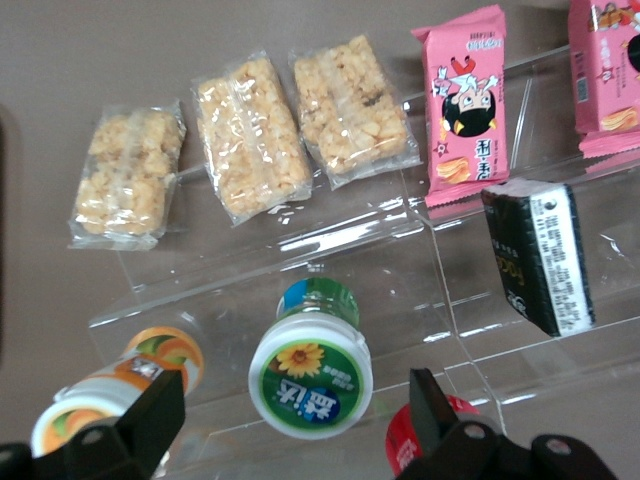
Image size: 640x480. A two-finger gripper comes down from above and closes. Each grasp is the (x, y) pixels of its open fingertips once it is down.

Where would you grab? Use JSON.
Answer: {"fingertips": [[476, 274], [580, 224]]}

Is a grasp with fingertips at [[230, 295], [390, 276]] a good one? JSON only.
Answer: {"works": false, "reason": "slips"}

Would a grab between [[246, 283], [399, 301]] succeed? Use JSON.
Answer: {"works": false, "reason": "slips"}

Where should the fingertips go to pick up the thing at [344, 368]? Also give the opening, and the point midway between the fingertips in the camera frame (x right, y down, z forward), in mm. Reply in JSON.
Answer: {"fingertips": [[240, 344], [387, 365]], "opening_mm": 75, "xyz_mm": [-5, 58, 194]}

